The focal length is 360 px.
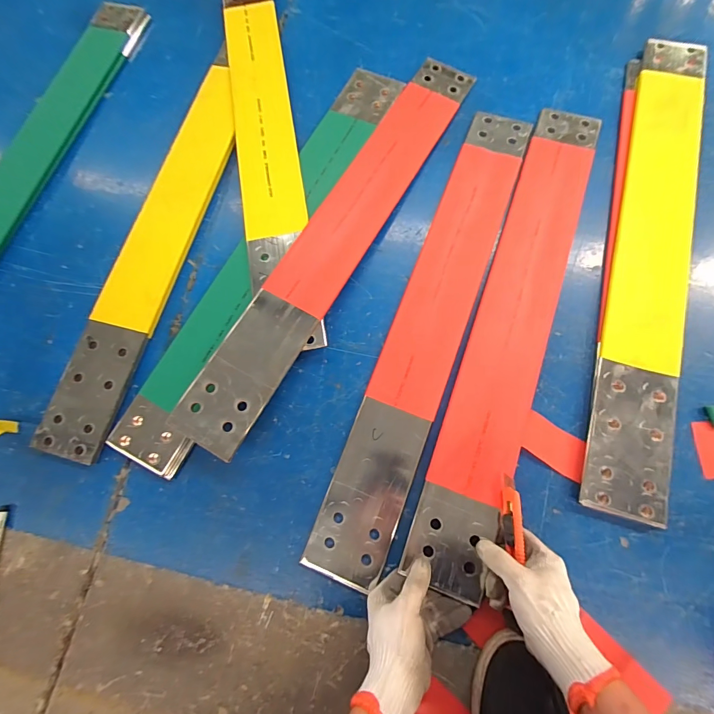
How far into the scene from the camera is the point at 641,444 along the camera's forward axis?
452mm

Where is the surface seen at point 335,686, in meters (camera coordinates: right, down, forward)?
(-0.025, 0.378, 0.415)

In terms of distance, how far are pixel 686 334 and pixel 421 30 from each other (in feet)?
2.34

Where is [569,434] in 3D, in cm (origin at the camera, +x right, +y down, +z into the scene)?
(27.8, 10.2, 47.4)

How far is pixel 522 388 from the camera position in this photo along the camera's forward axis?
479mm

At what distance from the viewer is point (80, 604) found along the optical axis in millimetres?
456

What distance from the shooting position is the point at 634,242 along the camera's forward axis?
52.0cm

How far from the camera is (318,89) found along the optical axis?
0.67m

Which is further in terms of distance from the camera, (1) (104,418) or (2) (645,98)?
(2) (645,98)

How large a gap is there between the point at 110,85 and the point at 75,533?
823 millimetres

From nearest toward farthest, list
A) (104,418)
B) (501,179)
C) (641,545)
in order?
(641,545) → (104,418) → (501,179)

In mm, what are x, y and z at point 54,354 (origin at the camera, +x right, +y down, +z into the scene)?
(-459, -3, 549)

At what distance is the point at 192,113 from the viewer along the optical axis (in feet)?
2.16

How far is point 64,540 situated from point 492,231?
731 mm

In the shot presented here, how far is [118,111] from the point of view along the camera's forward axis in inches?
27.96

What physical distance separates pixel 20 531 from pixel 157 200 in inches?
20.55

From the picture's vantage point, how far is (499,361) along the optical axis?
0.49 m

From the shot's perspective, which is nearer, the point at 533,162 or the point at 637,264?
the point at 637,264

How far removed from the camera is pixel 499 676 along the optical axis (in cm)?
38.9

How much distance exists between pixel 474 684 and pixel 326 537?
0.739 feet

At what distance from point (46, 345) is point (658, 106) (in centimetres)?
103.0

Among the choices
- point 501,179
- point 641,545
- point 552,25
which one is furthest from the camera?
point 552,25

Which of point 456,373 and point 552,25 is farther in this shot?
point 552,25
